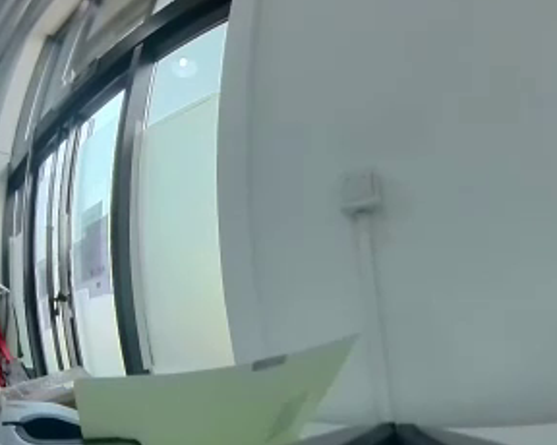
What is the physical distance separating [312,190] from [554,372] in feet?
2.133

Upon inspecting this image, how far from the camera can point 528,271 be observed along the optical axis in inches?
15.55

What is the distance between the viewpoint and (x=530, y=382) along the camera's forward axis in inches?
13.66

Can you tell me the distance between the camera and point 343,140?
2.164 feet

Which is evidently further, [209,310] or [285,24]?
[209,310]

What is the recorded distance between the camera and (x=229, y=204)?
77.7 centimetres

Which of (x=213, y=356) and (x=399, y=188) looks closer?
(x=399, y=188)

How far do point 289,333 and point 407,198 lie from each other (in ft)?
1.319

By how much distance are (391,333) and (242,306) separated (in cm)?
35.8

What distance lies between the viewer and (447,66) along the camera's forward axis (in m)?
0.558

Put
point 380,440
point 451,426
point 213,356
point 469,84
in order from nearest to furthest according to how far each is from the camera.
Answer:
point 380,440
point 451,426
point 469,84
point 213,356

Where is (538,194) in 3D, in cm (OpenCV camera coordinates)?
(48.0, -7.8, 41.0)

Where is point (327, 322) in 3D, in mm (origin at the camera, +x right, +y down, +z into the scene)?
(98, 214, 606)

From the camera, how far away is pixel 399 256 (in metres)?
0.545

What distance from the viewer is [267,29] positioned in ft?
2.871

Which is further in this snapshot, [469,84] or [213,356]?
[213,356]

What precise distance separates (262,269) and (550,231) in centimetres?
64.1

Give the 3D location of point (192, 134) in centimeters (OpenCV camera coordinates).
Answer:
(-42.8, -42.5, 151.0)

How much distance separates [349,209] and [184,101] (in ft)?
4.429

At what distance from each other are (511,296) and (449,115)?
405 millimetres

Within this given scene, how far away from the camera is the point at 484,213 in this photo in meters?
0.464

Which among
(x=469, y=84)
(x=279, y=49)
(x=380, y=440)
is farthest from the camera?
(x=279, y=49)

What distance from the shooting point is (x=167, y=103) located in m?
1.714
